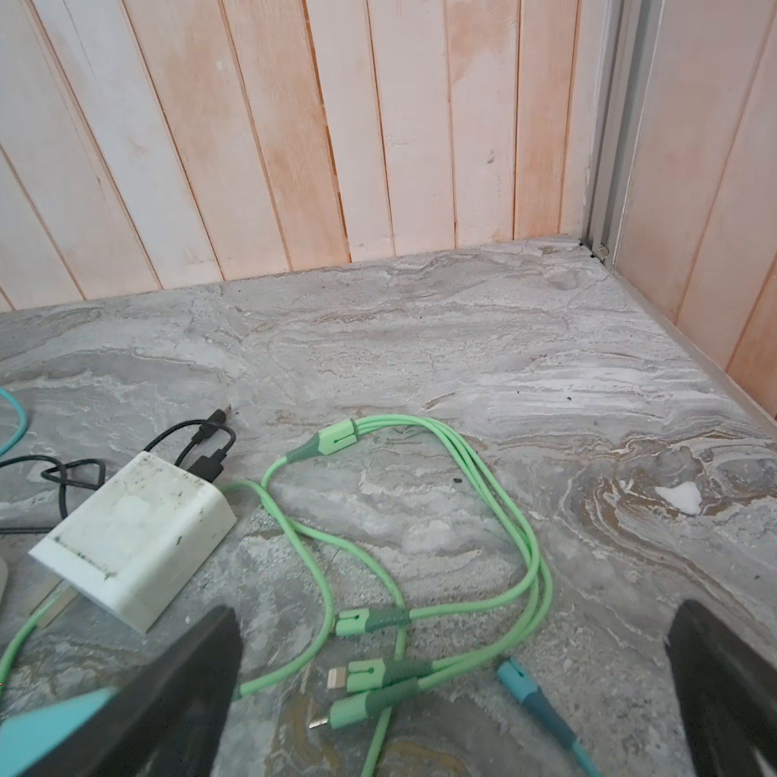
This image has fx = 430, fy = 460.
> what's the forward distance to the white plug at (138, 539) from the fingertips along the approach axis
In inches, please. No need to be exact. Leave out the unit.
3
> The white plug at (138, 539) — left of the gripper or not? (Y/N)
Y.
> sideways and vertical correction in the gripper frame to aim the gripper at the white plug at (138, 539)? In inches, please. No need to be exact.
left by 5, then down by 2
